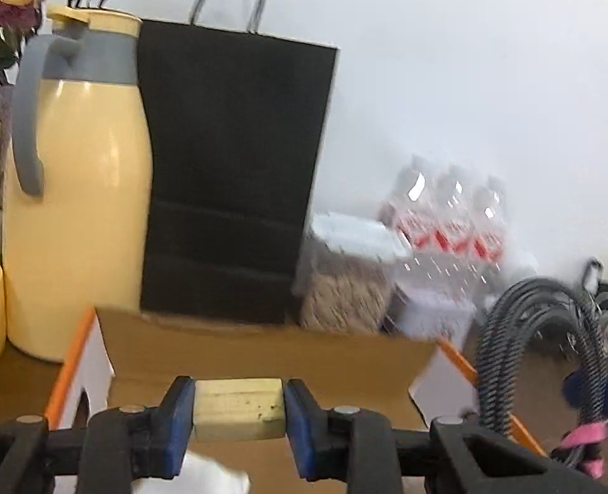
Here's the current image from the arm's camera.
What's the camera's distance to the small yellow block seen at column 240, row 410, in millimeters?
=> It's about 128 millimeters away.
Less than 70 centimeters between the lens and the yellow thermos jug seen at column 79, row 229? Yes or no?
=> Yes.
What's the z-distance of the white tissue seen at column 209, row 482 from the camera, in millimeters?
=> About 263 millimeters.
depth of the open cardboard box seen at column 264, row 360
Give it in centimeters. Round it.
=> Roughly 41 centimeters from the viewpoint.
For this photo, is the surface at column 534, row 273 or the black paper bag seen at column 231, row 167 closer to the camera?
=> Should be the black paper bag seen at column 231, row 167.
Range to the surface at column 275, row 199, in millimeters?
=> Close to 522 millimeters.
